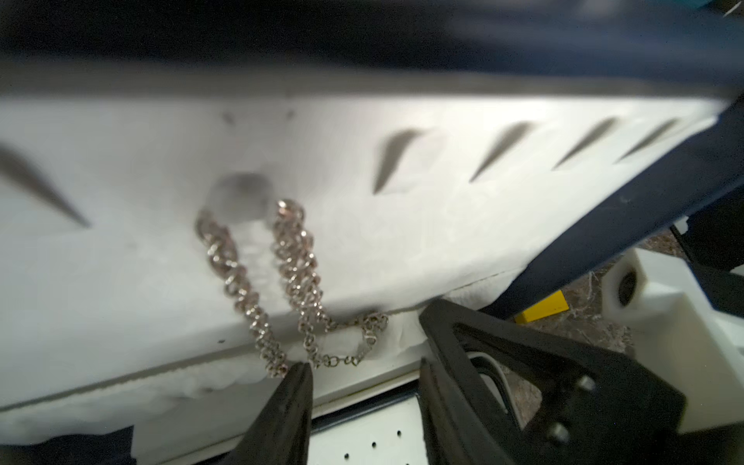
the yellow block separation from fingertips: 26 cm
